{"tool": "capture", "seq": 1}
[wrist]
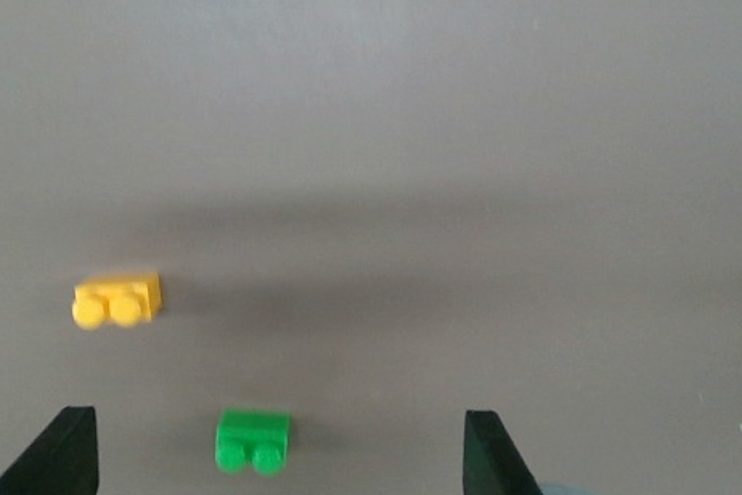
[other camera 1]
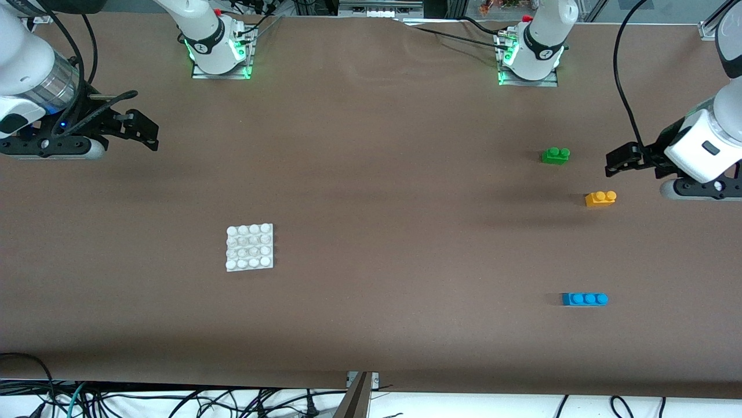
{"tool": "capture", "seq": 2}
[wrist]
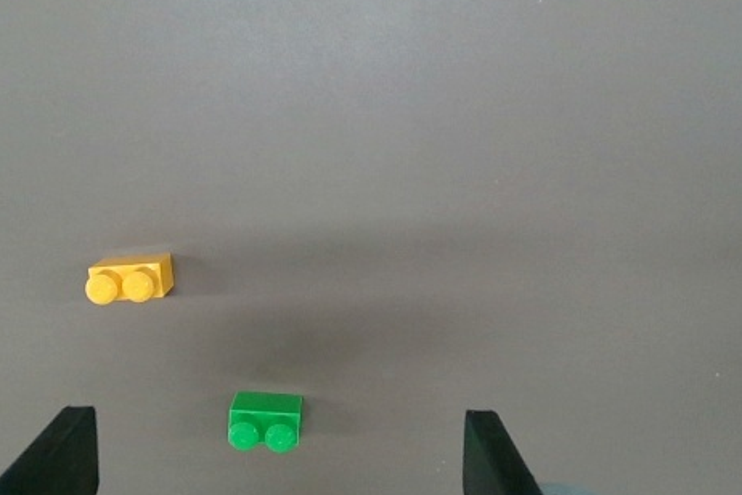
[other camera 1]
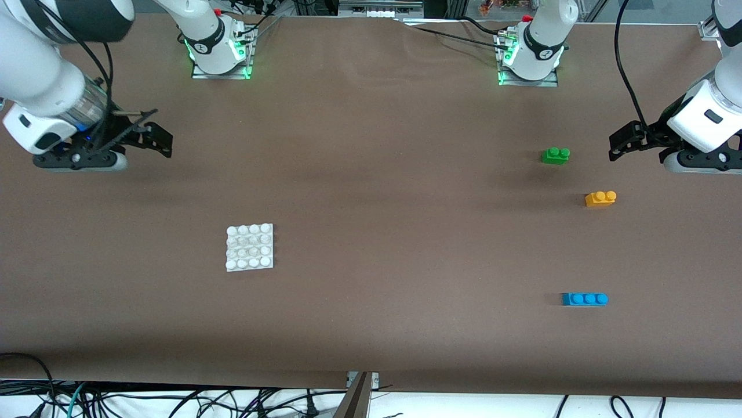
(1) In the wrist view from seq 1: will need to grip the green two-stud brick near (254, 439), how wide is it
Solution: 0.065 meters.
